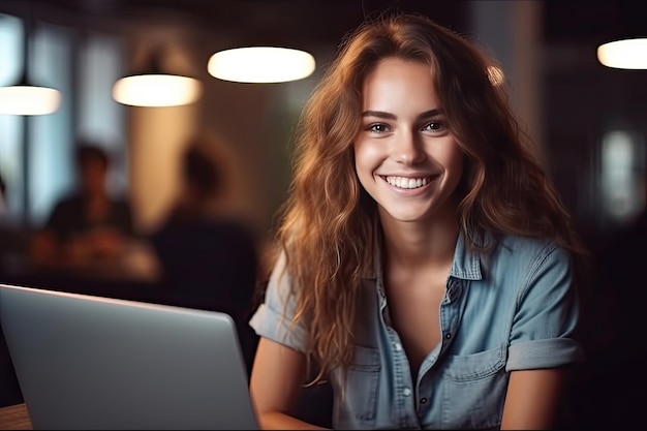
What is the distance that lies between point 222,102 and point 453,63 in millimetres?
3527

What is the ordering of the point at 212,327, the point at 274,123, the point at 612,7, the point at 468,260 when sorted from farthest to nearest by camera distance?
the point at 274,123 → the point at 612,7 → the point at 468,260 → the point at 212,327

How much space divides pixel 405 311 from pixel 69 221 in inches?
150

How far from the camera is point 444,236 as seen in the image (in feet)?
6.04

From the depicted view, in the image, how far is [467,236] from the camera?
5.85 feet

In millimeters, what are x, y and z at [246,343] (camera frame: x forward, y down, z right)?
(3236, 441, -265)

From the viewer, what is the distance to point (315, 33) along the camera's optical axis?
16.1ft

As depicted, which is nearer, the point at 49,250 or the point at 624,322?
the point at 624,322

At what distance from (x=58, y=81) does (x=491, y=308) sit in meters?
4.27

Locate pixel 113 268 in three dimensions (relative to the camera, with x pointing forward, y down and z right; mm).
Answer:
(5164, 289, -1154)

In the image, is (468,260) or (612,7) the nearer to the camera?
(468,260)

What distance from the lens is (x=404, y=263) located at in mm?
1866

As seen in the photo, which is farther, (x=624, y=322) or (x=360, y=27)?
(x=624, y=322)

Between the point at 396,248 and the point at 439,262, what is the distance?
0.09m

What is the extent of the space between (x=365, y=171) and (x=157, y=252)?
11.4 feet

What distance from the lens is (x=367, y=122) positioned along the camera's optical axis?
178 cm

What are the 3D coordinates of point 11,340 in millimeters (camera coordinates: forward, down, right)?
(1371, 182, -454)

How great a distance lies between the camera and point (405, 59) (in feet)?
5.85

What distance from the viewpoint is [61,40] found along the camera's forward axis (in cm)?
547

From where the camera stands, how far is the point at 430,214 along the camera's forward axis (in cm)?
180

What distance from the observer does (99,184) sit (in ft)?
17.5

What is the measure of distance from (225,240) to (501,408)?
3221mm

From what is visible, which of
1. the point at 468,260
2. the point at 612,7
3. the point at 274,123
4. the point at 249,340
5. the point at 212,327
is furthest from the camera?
the point at 274,123
